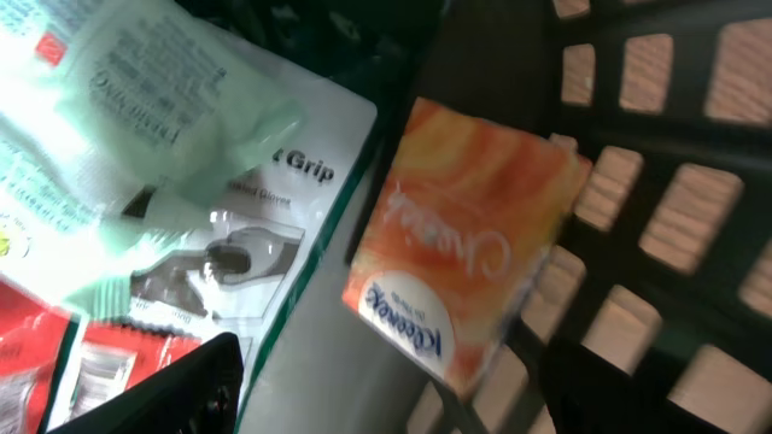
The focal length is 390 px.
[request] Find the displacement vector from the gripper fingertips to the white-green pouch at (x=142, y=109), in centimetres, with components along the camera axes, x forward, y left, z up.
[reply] [-0.7, 5.5, 5.9]
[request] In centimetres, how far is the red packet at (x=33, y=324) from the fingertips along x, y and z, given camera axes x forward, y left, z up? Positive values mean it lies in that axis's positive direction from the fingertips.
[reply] [0.8, 9.3, 0.5]
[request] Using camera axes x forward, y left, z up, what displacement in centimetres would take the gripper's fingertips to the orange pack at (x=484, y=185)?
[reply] [0.9, -2.6, 4.2]
